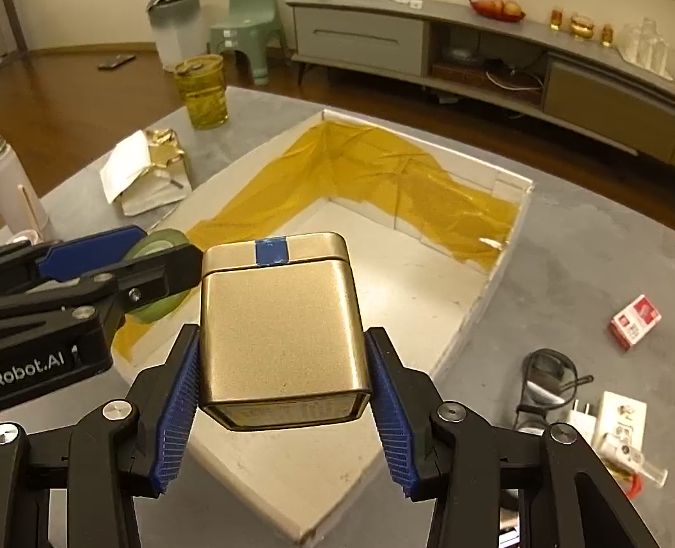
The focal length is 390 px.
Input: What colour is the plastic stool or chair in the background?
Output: It is a pale green.
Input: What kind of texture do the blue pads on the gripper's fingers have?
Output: Fine parallel ridges
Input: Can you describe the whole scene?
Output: A gripper holds a metal container over an open box whose inner sides are partly covered with tape. The box sits on a grey table with various small items around it. Behind the table are a low cabinet, a small plastic seat and a dark wooden floor.
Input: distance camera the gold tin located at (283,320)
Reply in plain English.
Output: 101mm.
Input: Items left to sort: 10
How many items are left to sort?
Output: There are 10 items left to sort.
